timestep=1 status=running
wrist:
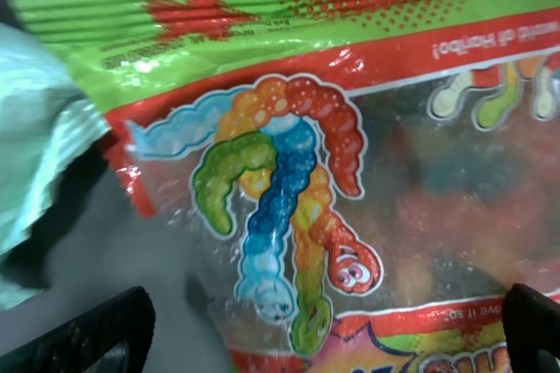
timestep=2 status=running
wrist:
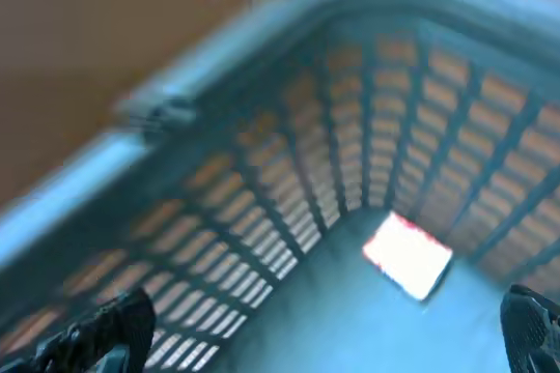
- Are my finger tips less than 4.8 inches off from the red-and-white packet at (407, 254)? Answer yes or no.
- No
